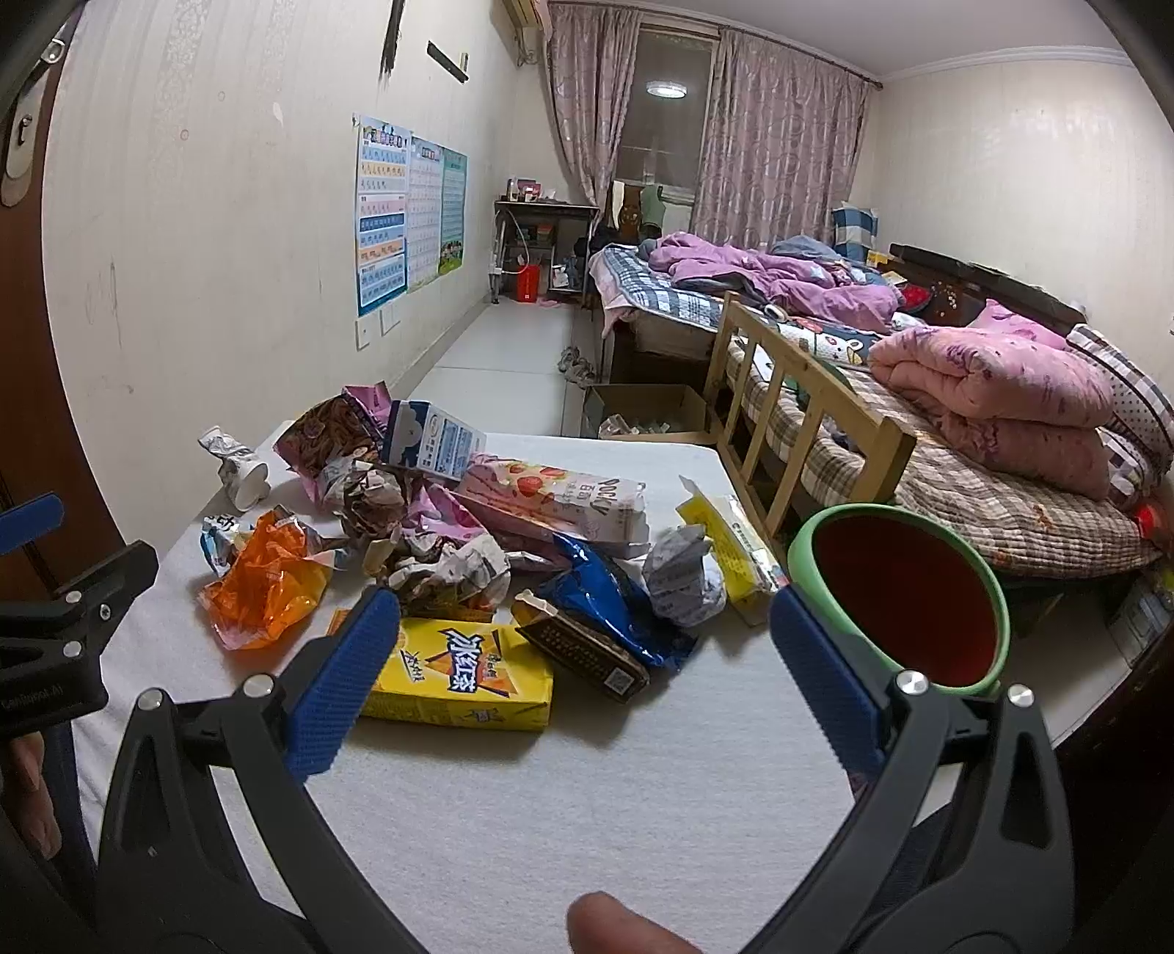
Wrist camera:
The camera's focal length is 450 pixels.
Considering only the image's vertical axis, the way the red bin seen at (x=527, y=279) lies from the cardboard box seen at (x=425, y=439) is up.
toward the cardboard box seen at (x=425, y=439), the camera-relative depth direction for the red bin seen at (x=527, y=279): closer
